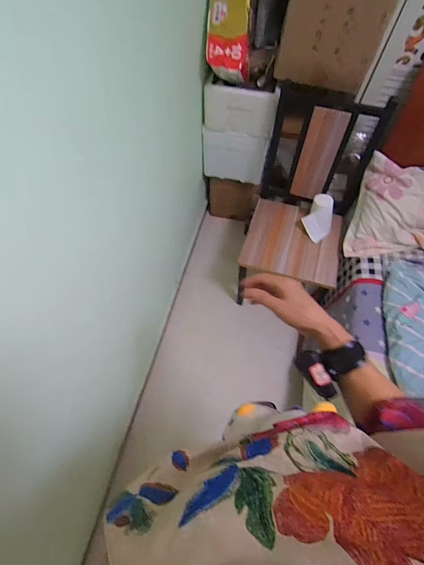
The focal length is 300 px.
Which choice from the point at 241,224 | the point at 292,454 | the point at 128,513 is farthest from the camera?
the point at 241,224

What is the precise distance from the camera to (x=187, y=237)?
163.5cm

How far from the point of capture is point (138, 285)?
1.331 meters

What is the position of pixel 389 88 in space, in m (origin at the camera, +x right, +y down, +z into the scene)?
(0.614, -0.673, 1.048)

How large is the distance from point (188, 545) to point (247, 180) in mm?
1557

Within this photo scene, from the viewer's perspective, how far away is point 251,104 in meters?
1.235

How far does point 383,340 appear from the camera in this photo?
99.4cm

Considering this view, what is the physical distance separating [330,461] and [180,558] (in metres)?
0.142

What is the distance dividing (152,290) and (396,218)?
1038 mm

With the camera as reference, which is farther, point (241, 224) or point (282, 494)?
point (241, 224)

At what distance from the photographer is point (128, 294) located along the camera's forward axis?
1.276 m

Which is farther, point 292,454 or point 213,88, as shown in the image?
point 213,88

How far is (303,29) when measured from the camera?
1002 millimetres

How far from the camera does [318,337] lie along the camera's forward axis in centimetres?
42.0

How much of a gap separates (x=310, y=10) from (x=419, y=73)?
0.430 m

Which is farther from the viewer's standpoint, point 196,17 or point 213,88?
point 213,88

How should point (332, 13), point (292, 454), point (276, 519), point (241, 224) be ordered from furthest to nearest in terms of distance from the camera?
point (241, 224), point (332, 13), point (292, 454), point (276, 519)

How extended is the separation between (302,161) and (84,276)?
0.984 m

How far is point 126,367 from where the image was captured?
1198 mm

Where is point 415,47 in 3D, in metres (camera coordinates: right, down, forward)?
(0.697, -0.804, 1.036)

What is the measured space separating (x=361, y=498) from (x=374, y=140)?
1.279m

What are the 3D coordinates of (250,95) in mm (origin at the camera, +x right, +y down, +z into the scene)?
(153, -750, 1214)

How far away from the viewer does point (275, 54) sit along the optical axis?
113.9 centimetres
